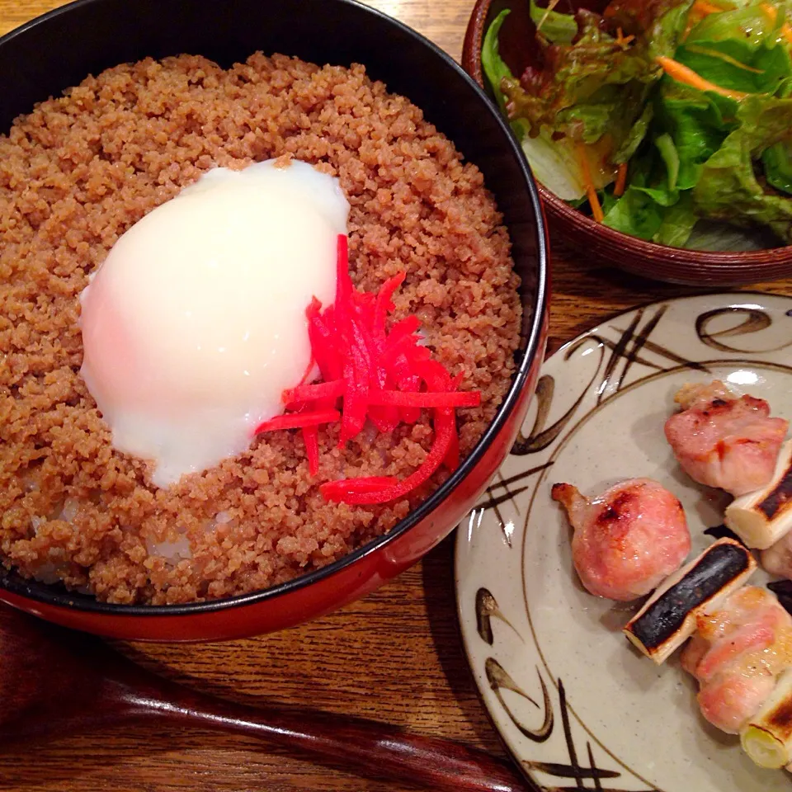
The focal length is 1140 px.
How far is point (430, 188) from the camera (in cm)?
28.6
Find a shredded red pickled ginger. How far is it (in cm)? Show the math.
Pixel: (372, 385)
Opposite edges: (340, 234), (399, 497)
Size in pixels = sqrt((399 - 340)^2 + (497 - 234)^2) = 270 px
Real size: about 6.3 cm
Depth = focal length * real size / size in pixels = 1140 * 6.3 / 270 = 26.6 cm
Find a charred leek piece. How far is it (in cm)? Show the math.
Pixel: (689, 598)
Opposite edges: (638, 646), (745, 547)
Size in pixels = sqrt((745 - 638)^2 + (646 - 547)^2) = 146 px
Real size: about 3.7 cm
Depth = focal length * real size / size in pixels = 1140 * 3.7 / 146 = 28.9 cm
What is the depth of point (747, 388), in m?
0.33
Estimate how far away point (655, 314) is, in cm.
32.6
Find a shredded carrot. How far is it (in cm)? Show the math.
Pixel: (695, 78)
Opposite edges: (655, 59), (743, 98)
Size in pixels = sqrt((743 - 655)^2 + (98 - 59)^2) = 96 px
Real size: about 2.9 cm
Depth = focal length * real size / size in pixels = 1140 * 2.9 / 96 = 34.4 cm
